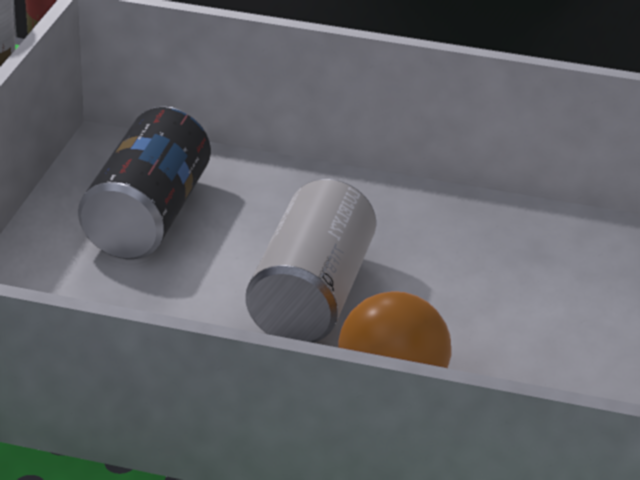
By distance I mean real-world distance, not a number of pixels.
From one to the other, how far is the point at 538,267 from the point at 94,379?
0.383 metres

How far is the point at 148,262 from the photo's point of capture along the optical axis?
1328mm

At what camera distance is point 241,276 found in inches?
51.85

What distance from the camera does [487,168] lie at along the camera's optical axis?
1.415m

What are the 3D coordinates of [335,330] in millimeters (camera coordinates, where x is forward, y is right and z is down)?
(1267, 11, 64)

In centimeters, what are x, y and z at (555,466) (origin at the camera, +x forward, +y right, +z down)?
(105.4, 13.8, 13.3)

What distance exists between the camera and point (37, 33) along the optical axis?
1.369m

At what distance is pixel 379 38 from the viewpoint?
137.9cm

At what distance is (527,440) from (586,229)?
0.365 m

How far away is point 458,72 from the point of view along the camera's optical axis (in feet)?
4.509

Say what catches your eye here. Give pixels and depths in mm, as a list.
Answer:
- can (145, 183): 1302 mm

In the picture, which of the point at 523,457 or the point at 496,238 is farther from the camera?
the point at 496,238

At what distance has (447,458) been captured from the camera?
42.23 inches

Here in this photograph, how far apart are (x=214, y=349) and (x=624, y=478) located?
253 millimetres

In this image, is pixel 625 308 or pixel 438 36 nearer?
pixel 625 308

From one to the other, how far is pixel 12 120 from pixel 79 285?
0.452 feet

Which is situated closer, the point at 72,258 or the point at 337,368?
the point at 337,368

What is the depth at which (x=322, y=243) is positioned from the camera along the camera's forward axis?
4.078ft
